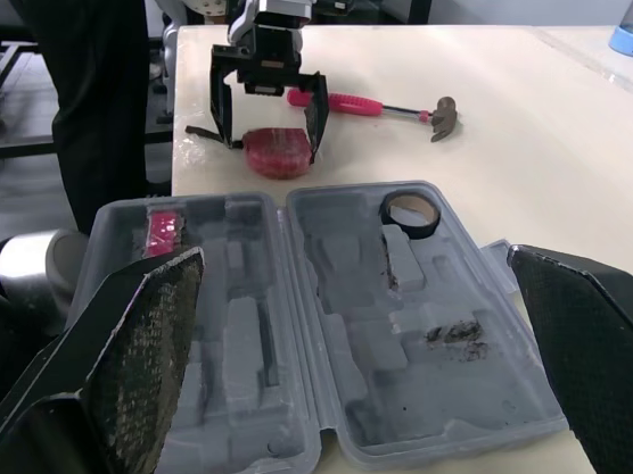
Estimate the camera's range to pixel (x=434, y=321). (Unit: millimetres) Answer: Roughly 252mm.
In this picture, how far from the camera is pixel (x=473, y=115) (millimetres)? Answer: Roughly 471mm.
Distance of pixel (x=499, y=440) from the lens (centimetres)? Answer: Roughly 21cm.
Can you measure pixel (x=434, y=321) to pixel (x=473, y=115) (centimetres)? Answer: Roughly 30cm.
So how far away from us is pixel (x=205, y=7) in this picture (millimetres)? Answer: Roughly 442mm.
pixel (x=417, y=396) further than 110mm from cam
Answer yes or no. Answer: Yes.
